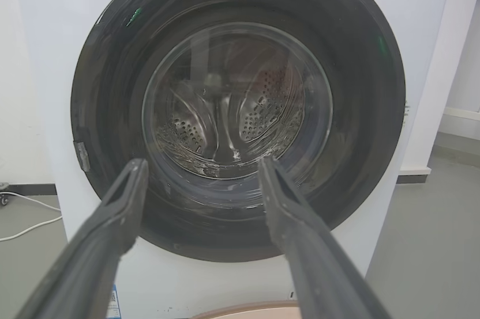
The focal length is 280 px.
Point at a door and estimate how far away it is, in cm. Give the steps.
Pixel: (362, 92)
Opposite edges: (70, 105), (404, 105)
Apparent span = 404 - 70 = 334 px
Real span: about 47.7 cm
Distance from the camera = focal length * real span / apparent span = 280 * 47.7 / 334 = 40.0 cm
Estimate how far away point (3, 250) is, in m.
0.856
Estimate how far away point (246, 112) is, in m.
0.497
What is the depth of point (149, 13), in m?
0.353
